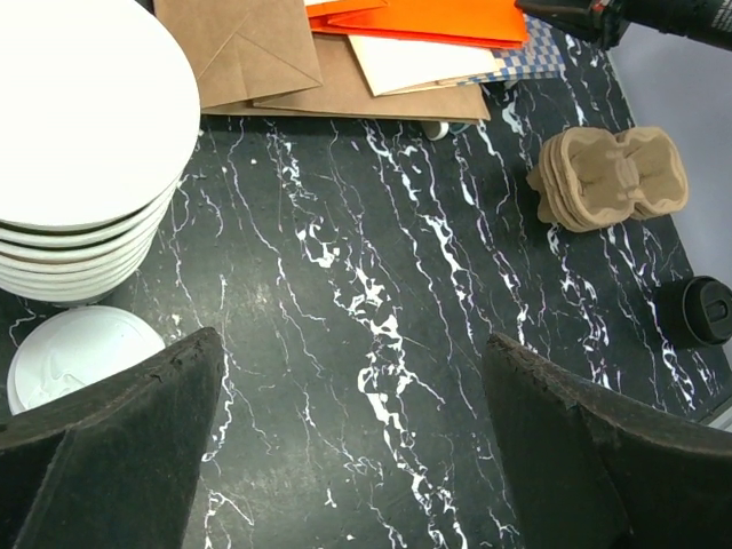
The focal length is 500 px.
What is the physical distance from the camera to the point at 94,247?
170 millimetres

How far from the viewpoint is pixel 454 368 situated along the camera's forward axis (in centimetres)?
46.9

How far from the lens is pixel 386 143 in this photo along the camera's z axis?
48.7 centimetres

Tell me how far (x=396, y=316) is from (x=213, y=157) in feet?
0.684

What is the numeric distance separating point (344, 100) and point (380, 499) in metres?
0.339

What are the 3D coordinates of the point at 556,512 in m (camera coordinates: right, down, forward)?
(0.036, 0.045, 0.094)

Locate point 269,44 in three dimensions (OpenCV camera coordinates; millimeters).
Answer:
(-75, -179, 382)

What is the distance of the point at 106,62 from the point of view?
0.504 ft

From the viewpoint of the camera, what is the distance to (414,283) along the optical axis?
468 mm

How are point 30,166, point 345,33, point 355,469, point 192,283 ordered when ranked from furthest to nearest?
point 345,33
point 355,469
point 192,283
point 30,166

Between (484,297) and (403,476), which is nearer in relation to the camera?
(403,476)

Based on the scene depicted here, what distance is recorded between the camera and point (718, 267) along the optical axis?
0.698m

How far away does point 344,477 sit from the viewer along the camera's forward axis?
15.63 inches

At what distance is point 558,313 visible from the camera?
54.8cm

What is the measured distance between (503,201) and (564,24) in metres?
0.181

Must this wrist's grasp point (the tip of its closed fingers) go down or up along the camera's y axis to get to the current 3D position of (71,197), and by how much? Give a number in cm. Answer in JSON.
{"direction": "up", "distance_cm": 4.1}

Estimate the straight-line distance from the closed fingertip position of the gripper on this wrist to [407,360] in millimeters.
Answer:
306

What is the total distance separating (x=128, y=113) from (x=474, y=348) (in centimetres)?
39.6

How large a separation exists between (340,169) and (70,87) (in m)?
0.320

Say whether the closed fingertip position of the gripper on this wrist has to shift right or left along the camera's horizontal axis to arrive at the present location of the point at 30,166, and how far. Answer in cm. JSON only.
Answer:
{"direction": "left", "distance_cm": 9.0}

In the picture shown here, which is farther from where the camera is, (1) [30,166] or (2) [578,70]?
(2) [578,70]

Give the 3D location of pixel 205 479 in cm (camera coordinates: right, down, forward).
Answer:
(-11.5, 14.7, 34.9)

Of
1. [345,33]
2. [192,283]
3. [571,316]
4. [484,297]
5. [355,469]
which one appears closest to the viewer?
[192,283]

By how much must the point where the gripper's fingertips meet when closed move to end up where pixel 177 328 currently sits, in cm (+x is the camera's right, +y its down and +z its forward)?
(-13.4, 2.1, 21.3)

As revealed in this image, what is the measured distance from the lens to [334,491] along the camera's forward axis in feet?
1.281

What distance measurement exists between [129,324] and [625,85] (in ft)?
2.442

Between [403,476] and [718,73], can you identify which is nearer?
[403,476]
